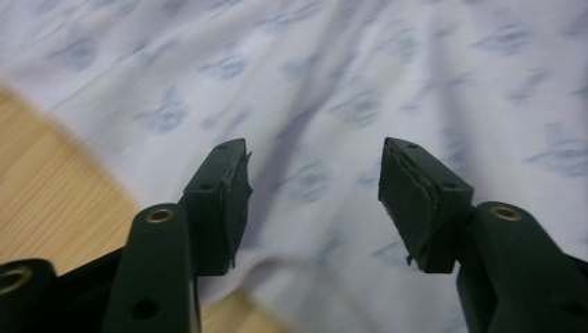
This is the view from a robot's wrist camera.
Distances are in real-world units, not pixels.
Please compute the straight-line distance between pixel (253, 293) and pixel (558, 68). No need to be exact.
Answer:
Roughly 22 cm
Please compute the straight-line distance between pixel (18, 18) and pixel (147, 168). No need to be exact.
Answer:
Roughly 22 cm
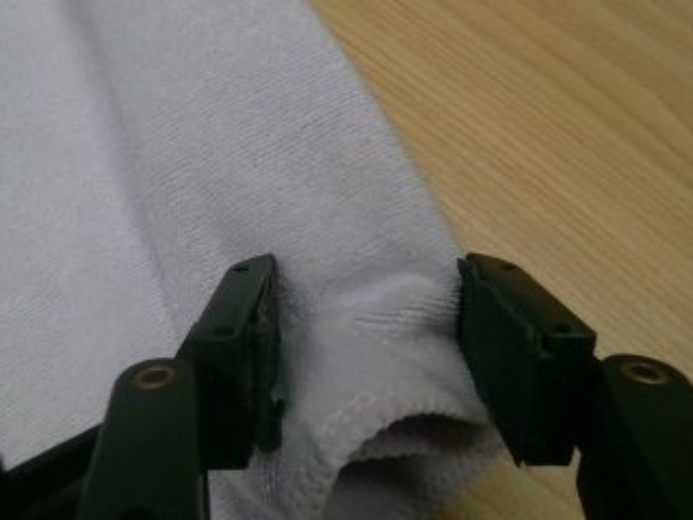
Please compute the straight-line distance between pixel (37, 163) and pixel (501, 81). No need to be exact.
Answer:
Roughly 14 cm
Please compute the straight-line distance between pixel (59, 373) and pixel (159, 326). No need to be exact.
Answer:
Roughly 2 cm
